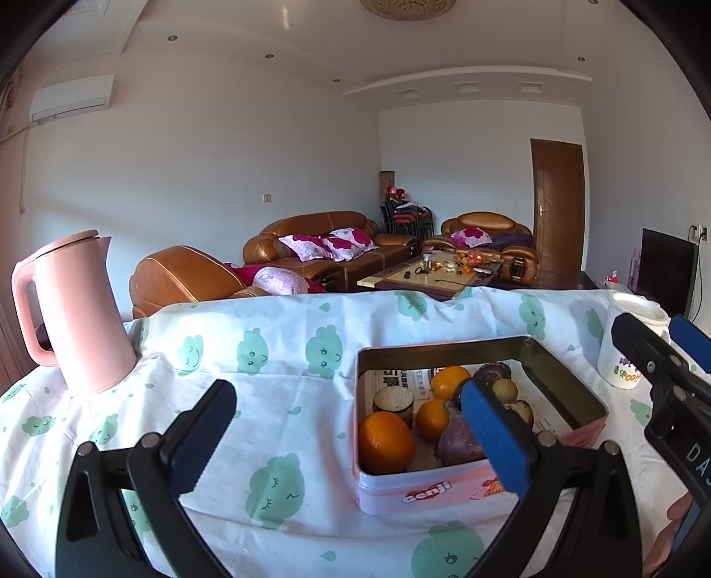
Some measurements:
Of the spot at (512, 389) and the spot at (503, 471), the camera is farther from the spot at (512, 389).
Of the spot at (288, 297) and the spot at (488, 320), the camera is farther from the spot at (288, 297).
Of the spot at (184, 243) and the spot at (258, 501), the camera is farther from the spot at (184, 243).
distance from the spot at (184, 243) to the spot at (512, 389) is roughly 100 inches
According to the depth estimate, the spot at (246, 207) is 100 inches from the camera.
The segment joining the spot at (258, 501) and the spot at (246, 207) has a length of 111 inches.
